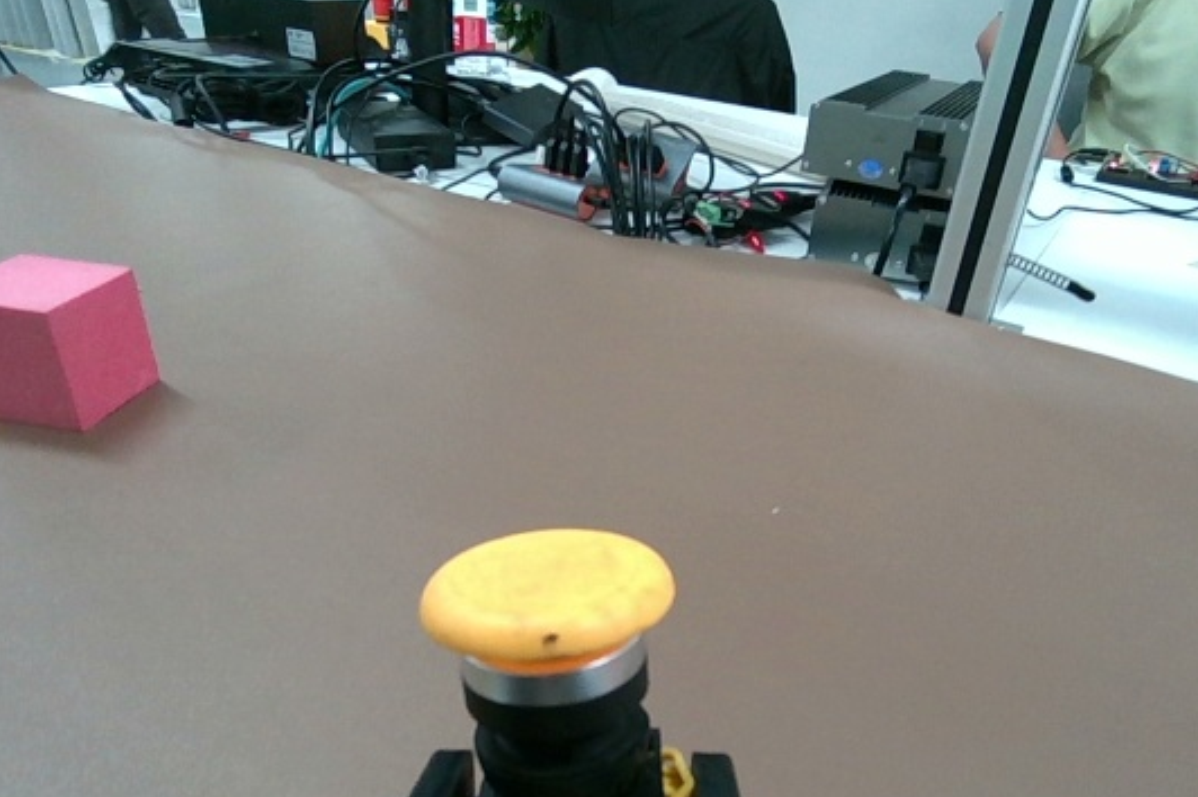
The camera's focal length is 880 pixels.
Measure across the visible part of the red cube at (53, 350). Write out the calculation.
Actual size ≈ 8.9 cm
Opposite edges: (17, 258), (84, 428)
Size in pixels = √((84 − 17)² + (428 − 258)²) = 183 px
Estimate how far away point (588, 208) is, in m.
0.764
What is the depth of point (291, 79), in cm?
98.9
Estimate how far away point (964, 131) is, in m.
0.616
